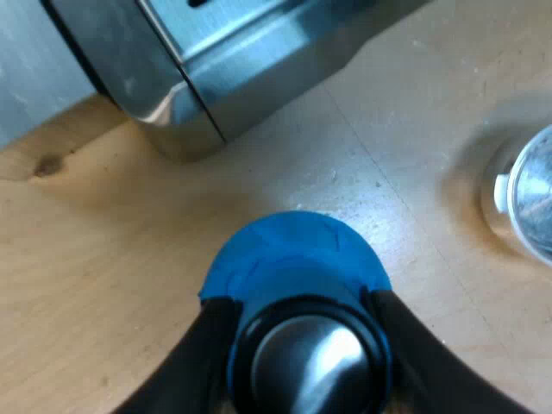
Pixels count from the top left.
Note to self: check how much farther the blue tamper at pixel x=289, y=259 is from the camera than the spot at pixel x=461, y=385. Give it in inches. Just the number. 2.0
Which lies at a shorter distance from the camera: the spot at pixel x=174, y=247 or the spot at pixel x=272, y=92? spot at pixel x=272, y=92
Range to the spot at pixel x=348, y=32 in inches? Just the number. 7.2
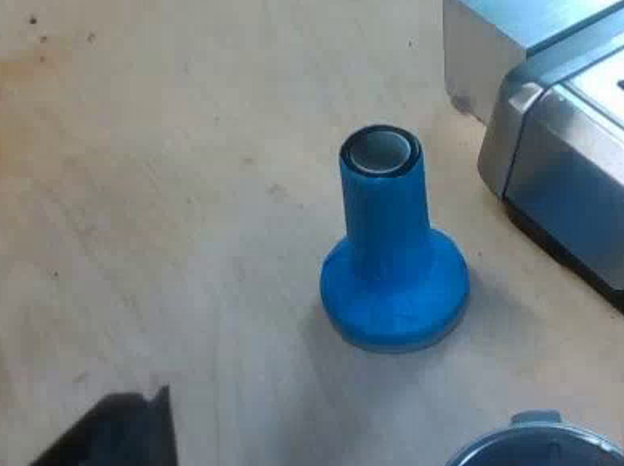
Which lies at a shorter distance from the camera: the spot at pixel x=591, y=162 or the spot at pixel x=427, y=120? spot at pixel x=591, y=162
Range to the spot at pixel x=18, y=82 in inches? Just the number. 17.7
